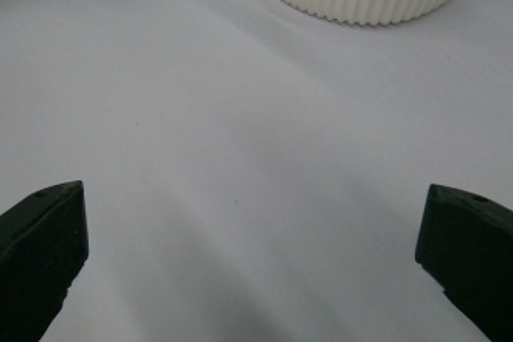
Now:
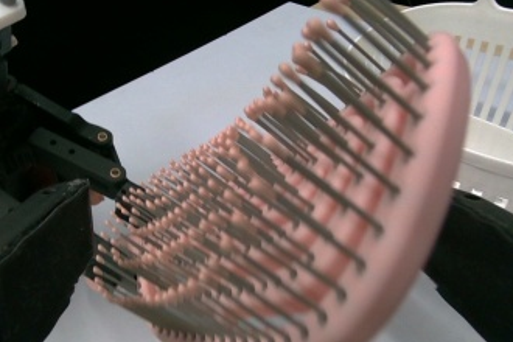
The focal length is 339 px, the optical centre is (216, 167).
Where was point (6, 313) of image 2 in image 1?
on the gripper
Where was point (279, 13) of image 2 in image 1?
out of view
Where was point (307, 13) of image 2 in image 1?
out of view
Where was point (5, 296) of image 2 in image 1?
on the gripper
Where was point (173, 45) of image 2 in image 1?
out of view
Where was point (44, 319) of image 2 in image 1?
on the gripper
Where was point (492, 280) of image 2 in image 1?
on the gripper
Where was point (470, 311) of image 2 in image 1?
on the gripper
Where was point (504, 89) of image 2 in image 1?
out of view
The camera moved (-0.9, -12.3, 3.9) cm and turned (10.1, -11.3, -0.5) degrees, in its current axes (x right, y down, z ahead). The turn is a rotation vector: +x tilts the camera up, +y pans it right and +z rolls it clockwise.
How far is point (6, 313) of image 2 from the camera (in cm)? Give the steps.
Match in image 1: it moves with the camera, so can't triangulate
Depth ≈ 5.8 cm
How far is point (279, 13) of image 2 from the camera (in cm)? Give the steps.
Match in image 1: out of view, so can't triangulate
Depth ≈ 49.2 cm
